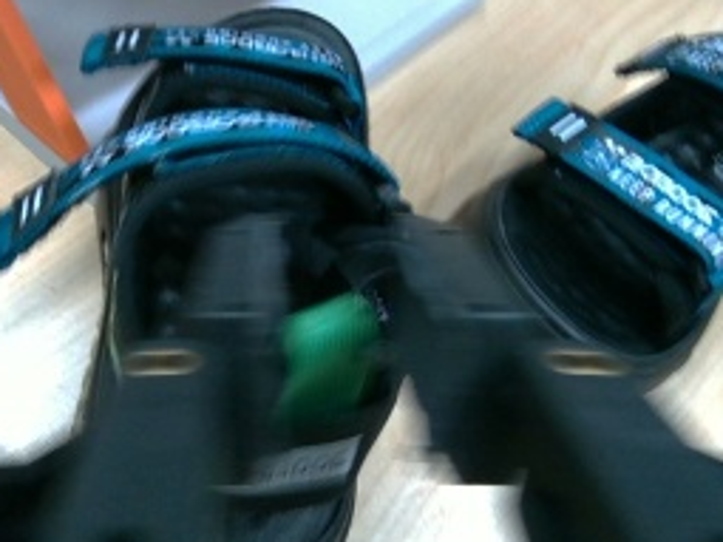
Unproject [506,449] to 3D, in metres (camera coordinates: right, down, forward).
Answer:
(0.019, 0.023, 0.082)

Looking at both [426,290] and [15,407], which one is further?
[15,407]

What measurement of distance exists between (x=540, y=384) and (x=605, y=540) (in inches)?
0.78

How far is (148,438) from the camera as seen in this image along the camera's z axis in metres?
0.060

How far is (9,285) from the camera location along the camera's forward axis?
0.185 meters

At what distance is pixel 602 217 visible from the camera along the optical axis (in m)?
0.192

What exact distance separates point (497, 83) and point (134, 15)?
166 millimetres

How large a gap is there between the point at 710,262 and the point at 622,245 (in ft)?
0.075

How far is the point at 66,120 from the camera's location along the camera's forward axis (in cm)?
19.2

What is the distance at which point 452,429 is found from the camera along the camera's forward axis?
0.287 ft

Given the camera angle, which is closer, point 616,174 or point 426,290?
point 426,290

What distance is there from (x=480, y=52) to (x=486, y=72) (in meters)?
0.014

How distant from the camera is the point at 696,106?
8.09 inches

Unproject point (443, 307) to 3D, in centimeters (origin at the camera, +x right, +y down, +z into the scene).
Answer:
(1.1, 0.5, 8.6)

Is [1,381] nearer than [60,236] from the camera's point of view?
Yes

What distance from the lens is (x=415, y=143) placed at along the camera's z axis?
0.861 feet

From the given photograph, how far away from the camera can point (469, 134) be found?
0.894ft

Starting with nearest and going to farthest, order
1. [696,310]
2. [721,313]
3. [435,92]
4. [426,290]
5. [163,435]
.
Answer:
[163,435], [426,290], [696,310], [721,313], [435,92]

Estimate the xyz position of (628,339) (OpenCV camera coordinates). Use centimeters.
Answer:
(7.6, 2.0, 18.6)

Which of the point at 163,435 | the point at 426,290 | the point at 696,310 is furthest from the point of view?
the point at 696,310

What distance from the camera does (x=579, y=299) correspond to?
7.49 inches

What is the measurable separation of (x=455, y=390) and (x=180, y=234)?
0.069m

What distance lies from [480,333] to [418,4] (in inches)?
10.09
